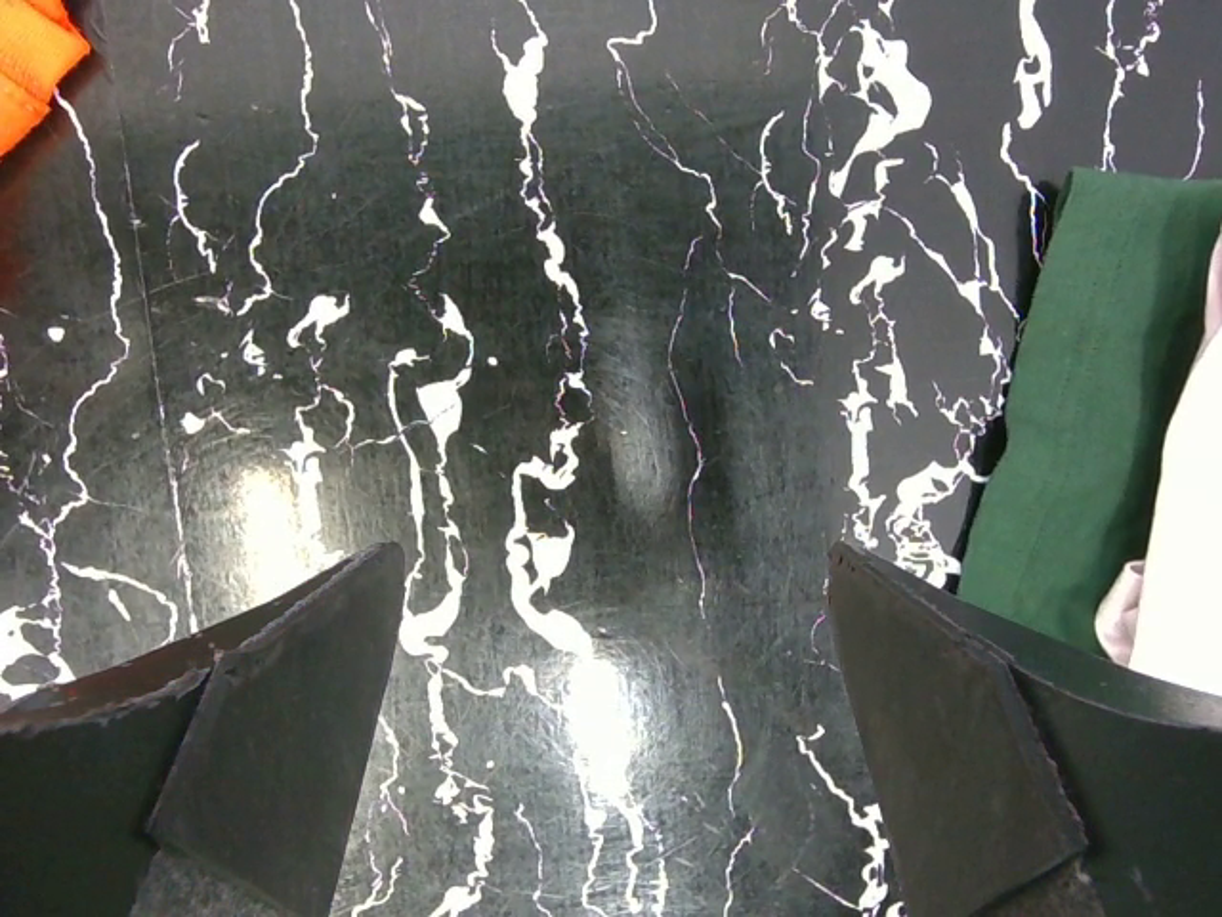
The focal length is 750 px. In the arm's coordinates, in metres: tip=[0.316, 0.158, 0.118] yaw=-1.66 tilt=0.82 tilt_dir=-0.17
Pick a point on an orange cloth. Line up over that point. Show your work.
Orange cloth: at (44, 46)
Where the gripper would land: (588, 507)
Error right in the image: about -0.159 m
Error up in the image: about 0.141 m
Image right, in the arm's axes = (cos(yaw), sin(yaw)) = (cos(-1.66), sin(-1.66)) = (-0.089, -0.996)
Image up, in the arm's axes = (-sin(yaw), cos(yaw)) = (0.996, -0.089)
Move = error right * image right + error up * image up = -0.159 * (-0.089, -0.996) + 0.141 * (0.996, -0.089) = (0.155, 0.146) m
New position = tip + move = (0.316, 0.158) + (0.155, 0.146) = (0.471, 0.304) m
Length of the move = sqrt(0.155^2 + 0.146^2) = 0.213 m
Lined up to begin with (within 0.02 m)? 0.213 >= 0.02, so no
